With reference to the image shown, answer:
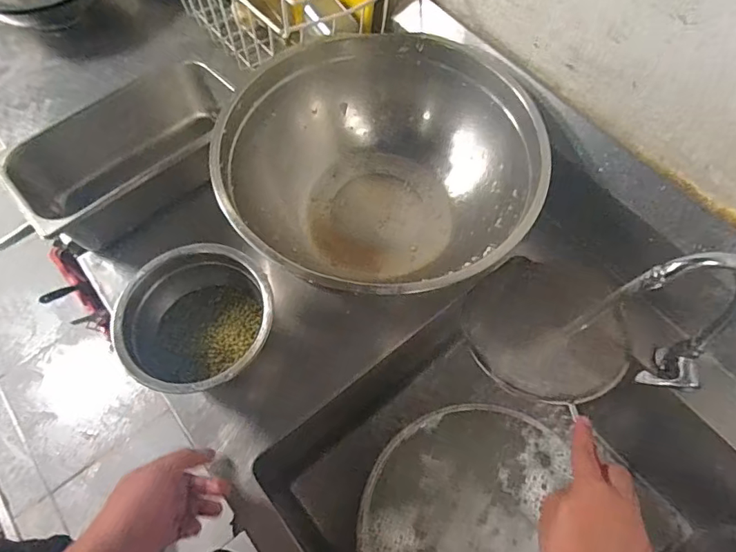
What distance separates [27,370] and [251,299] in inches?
43.99

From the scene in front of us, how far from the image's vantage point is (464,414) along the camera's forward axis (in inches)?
26.72

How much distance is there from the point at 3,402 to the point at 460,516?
1.310 metres

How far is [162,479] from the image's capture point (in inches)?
17.34

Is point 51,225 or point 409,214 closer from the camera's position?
point 51,225

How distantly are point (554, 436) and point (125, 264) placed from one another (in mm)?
623

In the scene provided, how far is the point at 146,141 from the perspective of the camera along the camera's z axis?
72.5 cm

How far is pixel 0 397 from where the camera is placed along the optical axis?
1325 mm

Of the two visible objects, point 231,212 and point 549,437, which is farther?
point 549,437

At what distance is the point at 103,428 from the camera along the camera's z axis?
4.274 feet

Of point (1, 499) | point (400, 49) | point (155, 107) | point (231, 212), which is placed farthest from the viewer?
point (1, 499)

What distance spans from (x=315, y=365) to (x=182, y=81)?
0.457 meters

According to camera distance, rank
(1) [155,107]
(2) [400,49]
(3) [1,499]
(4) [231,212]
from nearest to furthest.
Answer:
(4) [231,212] < (2) [400,49] < (1) [155,107] < (3) [1,499]

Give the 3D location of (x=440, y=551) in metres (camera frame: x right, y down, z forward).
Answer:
(0.090, 0.345, 0.613)

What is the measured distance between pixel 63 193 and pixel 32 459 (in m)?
0.945

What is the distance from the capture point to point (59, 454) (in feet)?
4.125

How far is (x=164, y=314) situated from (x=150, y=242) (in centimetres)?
15.7

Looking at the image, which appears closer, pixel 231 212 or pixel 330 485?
pixel 231 212

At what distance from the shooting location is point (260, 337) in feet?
1.683

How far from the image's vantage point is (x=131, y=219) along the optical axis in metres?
0.639

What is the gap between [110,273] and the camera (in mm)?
641

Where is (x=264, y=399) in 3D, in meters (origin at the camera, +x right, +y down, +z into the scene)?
(-0.137, 0.163, 0.648)

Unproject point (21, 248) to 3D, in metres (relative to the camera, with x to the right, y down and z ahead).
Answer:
(-1.044, -0.084, 1.475)
